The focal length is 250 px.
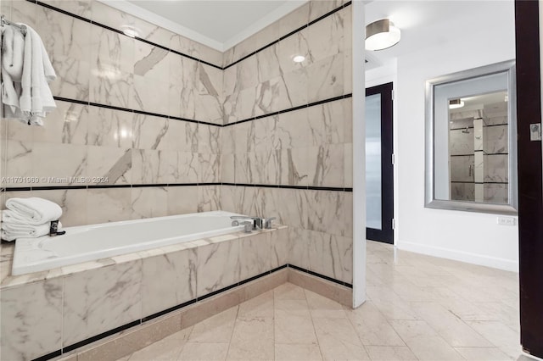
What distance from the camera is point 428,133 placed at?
9.89 ft

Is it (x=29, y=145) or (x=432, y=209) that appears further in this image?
(x=432, y=209)

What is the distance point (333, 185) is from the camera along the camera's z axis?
196 centimetres

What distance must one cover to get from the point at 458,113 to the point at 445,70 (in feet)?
1.77

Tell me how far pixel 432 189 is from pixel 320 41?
7.23 ft

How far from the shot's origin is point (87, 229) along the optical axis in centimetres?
191

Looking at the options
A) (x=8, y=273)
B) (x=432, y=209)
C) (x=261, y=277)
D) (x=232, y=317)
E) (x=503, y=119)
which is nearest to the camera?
(x=8, y=273)

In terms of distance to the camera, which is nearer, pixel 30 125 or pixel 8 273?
pixel 8 273

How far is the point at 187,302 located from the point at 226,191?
4.99 feet

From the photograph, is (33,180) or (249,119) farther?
(249,119)

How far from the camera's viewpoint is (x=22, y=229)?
1.58 meters

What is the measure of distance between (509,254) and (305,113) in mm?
2474

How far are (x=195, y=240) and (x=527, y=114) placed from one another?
208 cm

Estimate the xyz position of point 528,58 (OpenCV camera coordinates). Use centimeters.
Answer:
(138, -66, 133)

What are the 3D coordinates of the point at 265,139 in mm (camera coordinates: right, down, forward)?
(-55, -408, 2461)

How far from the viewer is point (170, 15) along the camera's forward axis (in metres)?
2.44

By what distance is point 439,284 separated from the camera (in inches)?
85.1

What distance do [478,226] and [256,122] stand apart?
103 inches

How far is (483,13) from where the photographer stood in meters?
2.35

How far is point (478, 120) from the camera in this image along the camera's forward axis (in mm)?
2686

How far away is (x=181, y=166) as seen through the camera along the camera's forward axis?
263 centimetres

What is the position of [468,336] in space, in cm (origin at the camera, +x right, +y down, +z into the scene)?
(115, 91, 145)

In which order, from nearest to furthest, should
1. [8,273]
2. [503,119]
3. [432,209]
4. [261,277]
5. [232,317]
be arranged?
[8,273] < [232,317] < [261,277] < [503,119] < [432,209]
